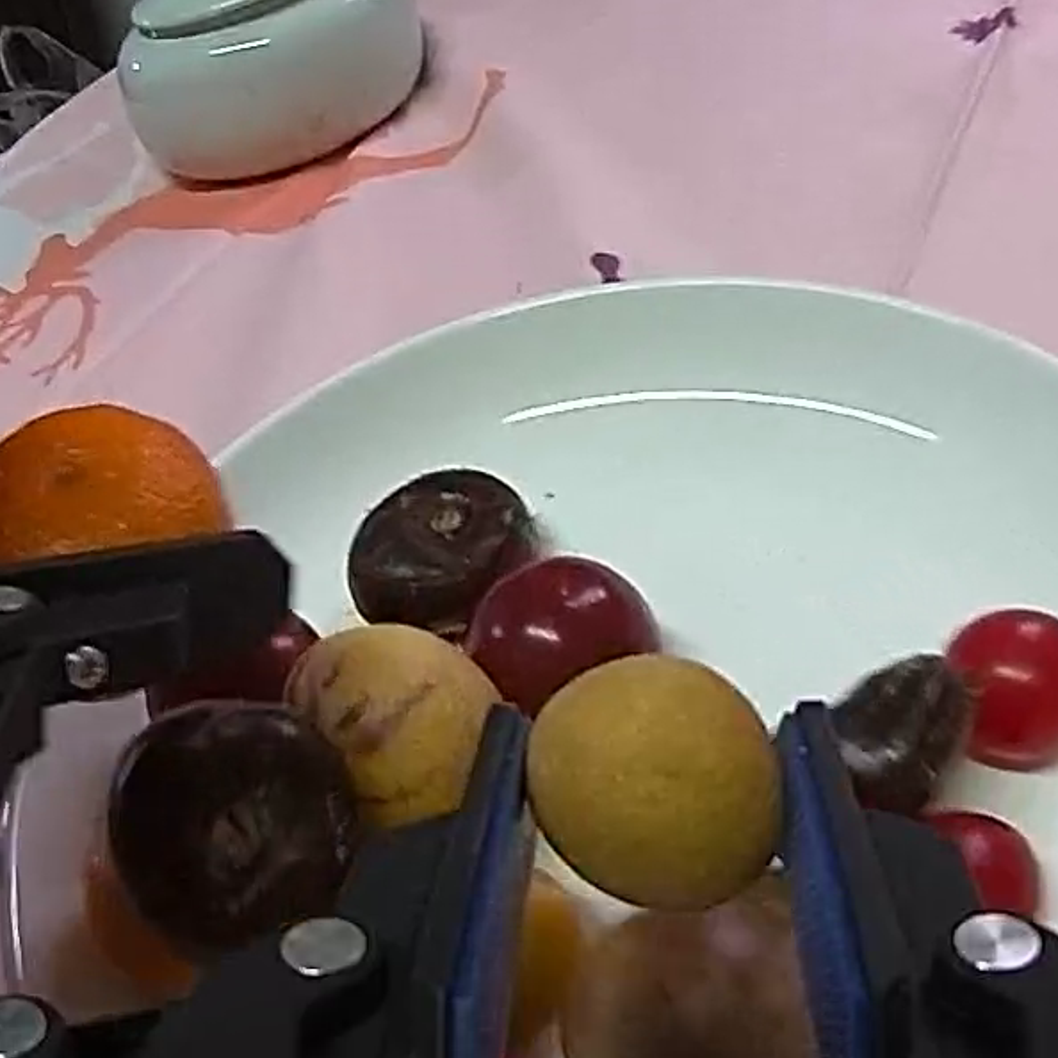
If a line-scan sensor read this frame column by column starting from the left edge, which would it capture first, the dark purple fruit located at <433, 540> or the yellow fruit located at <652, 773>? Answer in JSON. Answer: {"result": "the dark purple fruit"}
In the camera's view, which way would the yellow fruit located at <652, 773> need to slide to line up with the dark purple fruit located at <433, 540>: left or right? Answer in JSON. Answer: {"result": "left"}
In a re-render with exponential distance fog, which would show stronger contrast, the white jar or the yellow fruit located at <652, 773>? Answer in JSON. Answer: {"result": "the yellow fruit"}
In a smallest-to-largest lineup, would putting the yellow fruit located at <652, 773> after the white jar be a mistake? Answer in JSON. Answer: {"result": "yes"}
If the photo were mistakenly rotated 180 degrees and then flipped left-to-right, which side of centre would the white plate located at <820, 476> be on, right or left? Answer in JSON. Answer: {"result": "right"}
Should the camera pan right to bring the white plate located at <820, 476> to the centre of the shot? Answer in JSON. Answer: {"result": "yes"}
